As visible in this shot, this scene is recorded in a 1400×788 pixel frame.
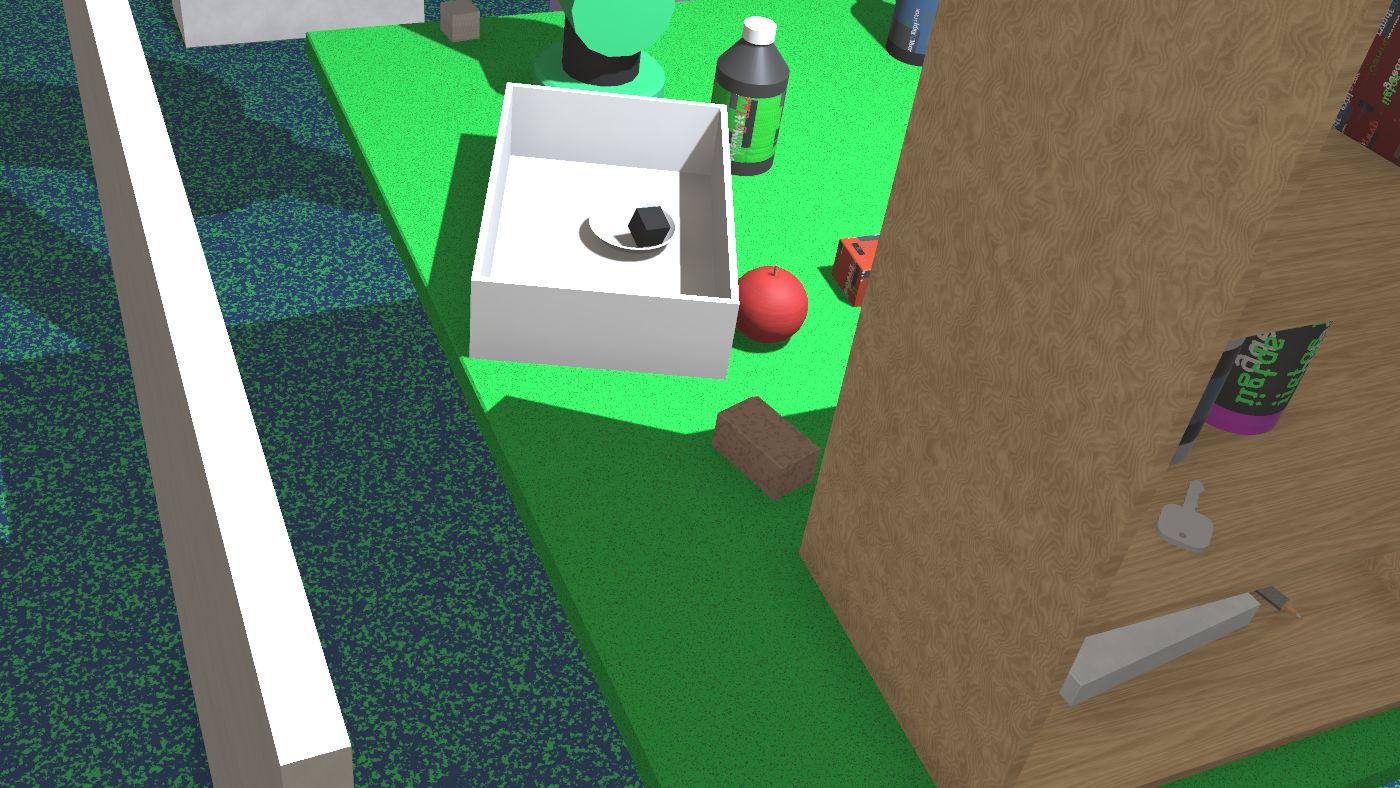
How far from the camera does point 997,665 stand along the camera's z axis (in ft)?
2.428

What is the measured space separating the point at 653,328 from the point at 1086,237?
485 mm

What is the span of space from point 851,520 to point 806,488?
134 mm

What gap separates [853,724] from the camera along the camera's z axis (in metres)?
0.852

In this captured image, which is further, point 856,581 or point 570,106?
point 570,106

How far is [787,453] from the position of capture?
98.1 centimetres

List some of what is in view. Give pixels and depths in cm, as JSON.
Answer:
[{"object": "bottle", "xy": [752, 96], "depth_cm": 126.1}, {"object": "bowl", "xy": [617, 221], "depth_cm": 122.0}]

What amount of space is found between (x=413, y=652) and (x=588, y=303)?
1.123 meters

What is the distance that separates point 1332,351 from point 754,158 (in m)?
0.589

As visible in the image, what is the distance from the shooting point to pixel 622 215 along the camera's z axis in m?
1.224

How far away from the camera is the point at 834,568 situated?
0.907m

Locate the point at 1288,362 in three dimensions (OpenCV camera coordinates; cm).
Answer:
(32.5, -1.7, 76.4)

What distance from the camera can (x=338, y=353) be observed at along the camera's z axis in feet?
8.148

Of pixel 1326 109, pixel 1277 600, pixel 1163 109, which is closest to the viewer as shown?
pixel 1326 109

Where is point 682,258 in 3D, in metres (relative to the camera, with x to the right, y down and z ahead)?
(-0.015, -0.117, 1.197)

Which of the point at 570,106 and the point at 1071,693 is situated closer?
the point at 1071,693

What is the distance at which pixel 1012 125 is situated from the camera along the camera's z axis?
650 millimetres

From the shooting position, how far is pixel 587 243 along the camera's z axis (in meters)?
1.196
